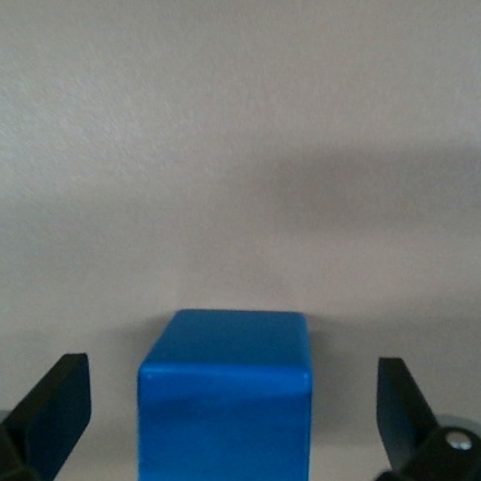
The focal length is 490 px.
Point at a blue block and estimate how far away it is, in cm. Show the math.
Location: (226, 376)
Edges: (138, 401), (310, 401)
Apparent span = 310 - 138 = 172 px
True span: about 4.7 cm
Distance = focal length * true span / apparent span = 490 * 4.7 / 172 = 13.4 cm
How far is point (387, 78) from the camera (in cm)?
17.4
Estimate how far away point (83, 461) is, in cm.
18.9
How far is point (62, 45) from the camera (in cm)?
17.5
